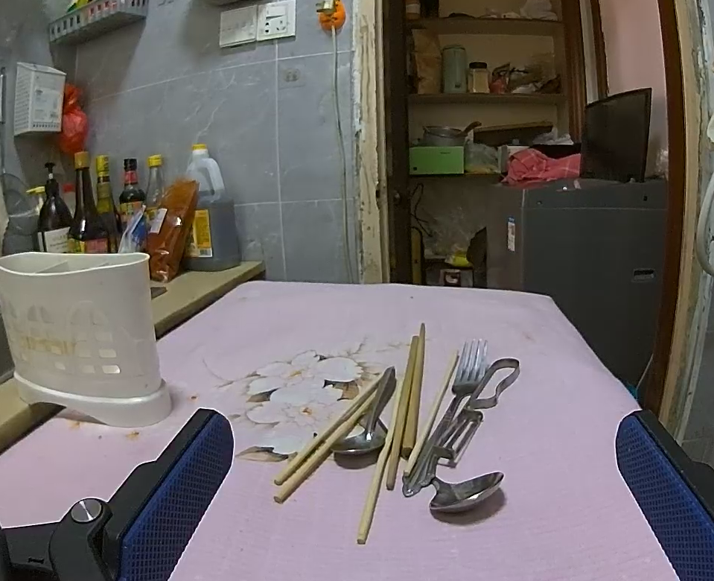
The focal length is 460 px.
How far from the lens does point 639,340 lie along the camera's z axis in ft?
3.971

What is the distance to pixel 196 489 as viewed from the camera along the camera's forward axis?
0.091 meters

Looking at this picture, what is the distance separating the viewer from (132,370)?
32.8 cm

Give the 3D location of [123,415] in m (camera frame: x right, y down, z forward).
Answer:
(-0.192, 0.100, 0.328)

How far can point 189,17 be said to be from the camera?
0.846 meters

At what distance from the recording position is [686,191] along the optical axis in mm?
793

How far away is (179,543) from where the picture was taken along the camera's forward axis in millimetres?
80

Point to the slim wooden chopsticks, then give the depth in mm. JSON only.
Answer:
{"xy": [398, 423], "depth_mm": 320}

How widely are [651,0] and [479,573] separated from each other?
162.7 centimetres

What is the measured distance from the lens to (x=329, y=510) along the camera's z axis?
0.235 m

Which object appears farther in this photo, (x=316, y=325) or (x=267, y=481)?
(x=316, y=325)

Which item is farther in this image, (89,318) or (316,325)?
(316,325)

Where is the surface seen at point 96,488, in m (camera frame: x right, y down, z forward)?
(-0.178, 0.130, 0.250)

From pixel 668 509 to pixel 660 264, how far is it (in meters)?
1.378

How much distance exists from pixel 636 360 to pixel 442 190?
120.7 centimetres

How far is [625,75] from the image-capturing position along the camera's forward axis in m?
1.386

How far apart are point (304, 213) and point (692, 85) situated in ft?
2.884

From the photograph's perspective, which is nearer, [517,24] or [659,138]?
[659,138]
